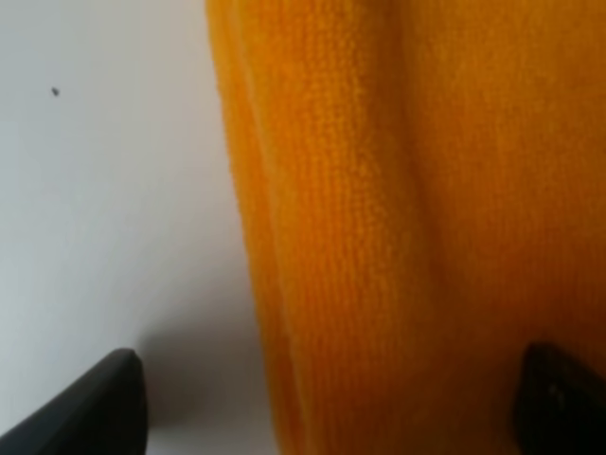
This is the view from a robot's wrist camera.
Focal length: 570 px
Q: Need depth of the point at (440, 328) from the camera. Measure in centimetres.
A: Around 10.9 cm.
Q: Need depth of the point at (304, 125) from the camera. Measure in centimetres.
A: Around 9.6 cm.
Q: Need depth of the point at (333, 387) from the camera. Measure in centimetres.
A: Around 10.0 cm.
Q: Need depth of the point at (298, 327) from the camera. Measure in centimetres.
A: Around 10.1 cm.
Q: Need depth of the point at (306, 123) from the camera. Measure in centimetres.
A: Around 9.6 cm.
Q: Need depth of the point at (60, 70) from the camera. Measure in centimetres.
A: Around 12.4 cm.
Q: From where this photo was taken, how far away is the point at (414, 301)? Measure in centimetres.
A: Around 10.3 cm.
